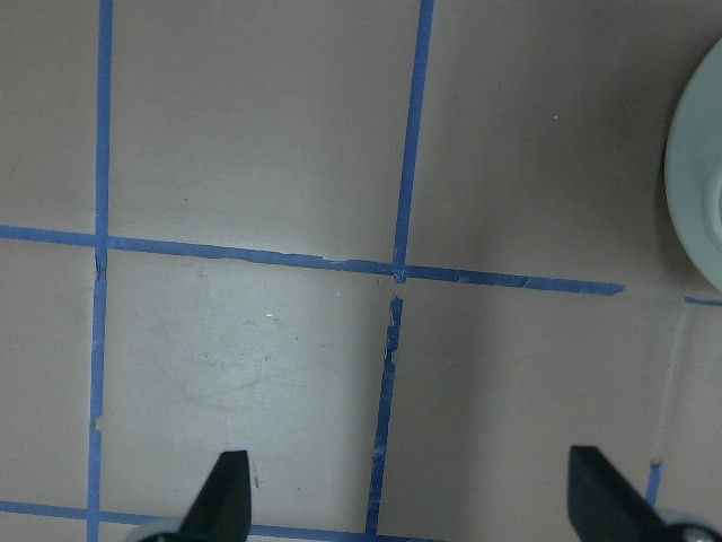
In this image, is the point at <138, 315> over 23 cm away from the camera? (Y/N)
Y
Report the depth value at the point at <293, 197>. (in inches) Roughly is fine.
Around 16 in
